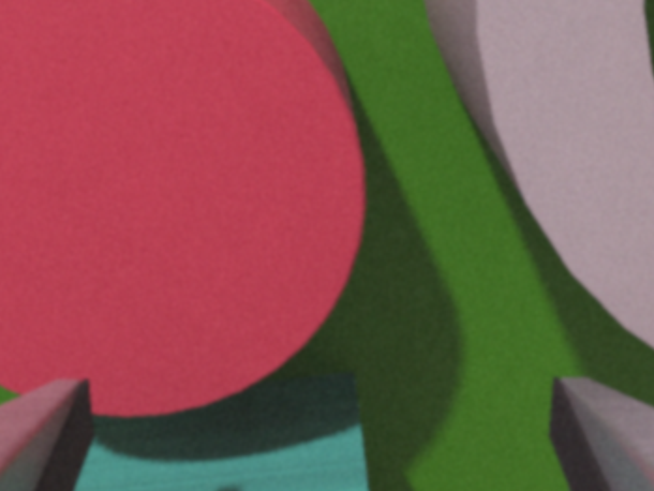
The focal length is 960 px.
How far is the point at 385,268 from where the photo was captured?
0.511ft

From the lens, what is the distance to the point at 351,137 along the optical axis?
0.113 meters

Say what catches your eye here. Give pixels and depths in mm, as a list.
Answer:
- cylinder [117,167]: 113 mm

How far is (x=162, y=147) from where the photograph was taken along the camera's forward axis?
112mm

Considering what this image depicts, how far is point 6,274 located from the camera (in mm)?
118

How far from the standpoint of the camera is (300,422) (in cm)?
15.2

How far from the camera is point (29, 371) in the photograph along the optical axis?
0.124 m

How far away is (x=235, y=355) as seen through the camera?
0.124 m
